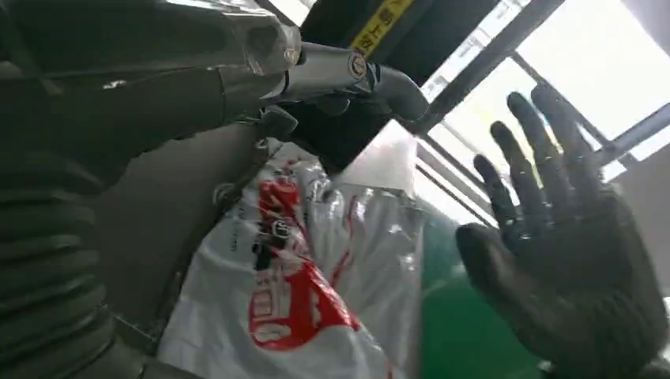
How far is pixel x=341, y=39 from where the picture was taken?
roughly 17.7 in

